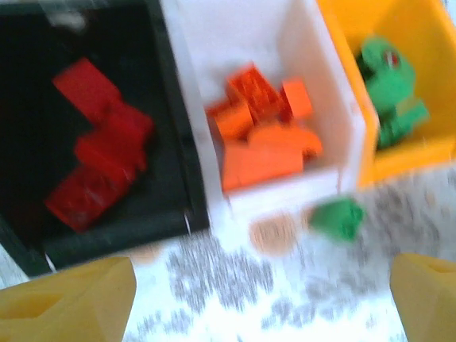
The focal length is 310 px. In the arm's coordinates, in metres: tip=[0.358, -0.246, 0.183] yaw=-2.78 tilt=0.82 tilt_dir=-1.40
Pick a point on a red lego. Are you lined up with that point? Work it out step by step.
Red lego: pixel (87, 193)
Going straight down, the gripper lands at: (221, 268)
Error right in the image ≈ -0.101 m
Error up in the image ≈ 0.052 m
Image right, in the arm's axes = (cos(yaw), sin(yaw)) = (cos(-2.78), sin(-2.78)) = (-0.935, -0.354)
Image up, in the arm's axes = (-sin(yaw), cos(yaw)) = (0.354, -0.935)
Move = error right × image right + error up × image up = -0.101 × (-0.935, -0.354) + 0.052 × (0.354, -0.935) = (0.113, -0.013) m
Target = tip + move = (0.358, -0.246) + (0.113, -0.013) = (0.471, -0.259) m
Distance to move = √(0.113² + (-0.013)²) = 0.114 m
Lined up (within 0.02 m)? 0.114 ≥ 0.02, so no
